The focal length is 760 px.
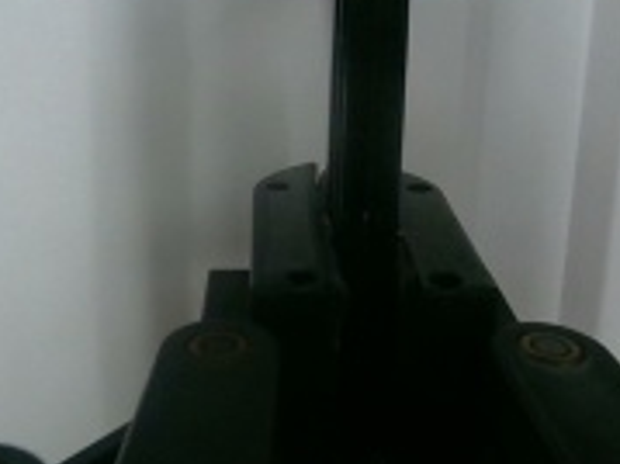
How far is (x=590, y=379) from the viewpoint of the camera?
0.235 ft

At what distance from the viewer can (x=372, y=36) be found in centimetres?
7.9

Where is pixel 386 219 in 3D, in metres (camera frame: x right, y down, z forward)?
(0.008, -0.001, 0.084)

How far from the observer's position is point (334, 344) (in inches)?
3.12

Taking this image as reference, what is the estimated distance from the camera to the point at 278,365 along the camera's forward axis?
7.3 cm

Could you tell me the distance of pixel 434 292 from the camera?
7.9 cm

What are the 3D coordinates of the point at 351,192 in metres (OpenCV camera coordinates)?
(0.004, -0.004, 0.084)

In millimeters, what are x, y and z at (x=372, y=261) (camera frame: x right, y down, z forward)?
(7, 3, 85)

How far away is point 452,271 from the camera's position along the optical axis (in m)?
0.084

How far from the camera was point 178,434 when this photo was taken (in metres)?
0.063

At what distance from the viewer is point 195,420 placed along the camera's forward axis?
0.064 metres

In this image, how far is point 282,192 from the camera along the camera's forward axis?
0.106m
